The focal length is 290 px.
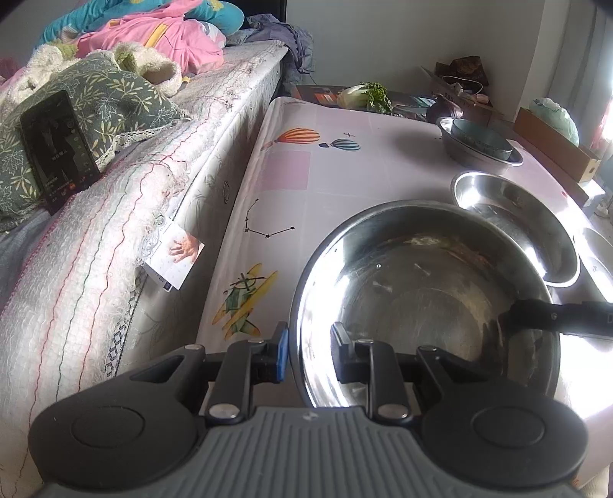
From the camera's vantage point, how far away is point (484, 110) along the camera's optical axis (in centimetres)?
129.7

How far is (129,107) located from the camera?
281mm

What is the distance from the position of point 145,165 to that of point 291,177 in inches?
7.01

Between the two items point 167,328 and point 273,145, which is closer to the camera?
point 167,328

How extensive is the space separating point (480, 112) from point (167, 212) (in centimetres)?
179.8

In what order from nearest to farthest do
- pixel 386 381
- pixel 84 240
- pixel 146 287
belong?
pixel 386 381 → pixel 84 240 → pixel 146 287

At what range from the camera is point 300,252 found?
0.854 ft

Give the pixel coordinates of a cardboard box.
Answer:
(556,149)

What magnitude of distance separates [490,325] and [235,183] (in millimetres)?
546

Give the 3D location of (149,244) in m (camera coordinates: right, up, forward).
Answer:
(-0.133, 0.014, 0.212)

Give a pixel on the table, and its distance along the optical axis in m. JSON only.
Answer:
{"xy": [326, 183], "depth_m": 0.336}

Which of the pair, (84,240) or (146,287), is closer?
(84,240)

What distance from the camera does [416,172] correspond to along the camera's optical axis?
1.228 ft

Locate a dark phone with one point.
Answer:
(58, 149)

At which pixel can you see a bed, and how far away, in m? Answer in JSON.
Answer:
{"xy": [115, 248], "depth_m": 0.170}

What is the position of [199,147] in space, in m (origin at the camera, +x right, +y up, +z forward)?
(-0.134, 0.138, 0.310)

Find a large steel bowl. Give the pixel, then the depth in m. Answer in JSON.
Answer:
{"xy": [422, 299], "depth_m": 0.187}

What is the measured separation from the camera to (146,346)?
238 millimetres

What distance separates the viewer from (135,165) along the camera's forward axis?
0.721 feet

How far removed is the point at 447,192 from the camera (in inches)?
13.76

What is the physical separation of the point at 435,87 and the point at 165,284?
2.02 meters

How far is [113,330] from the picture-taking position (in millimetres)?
154
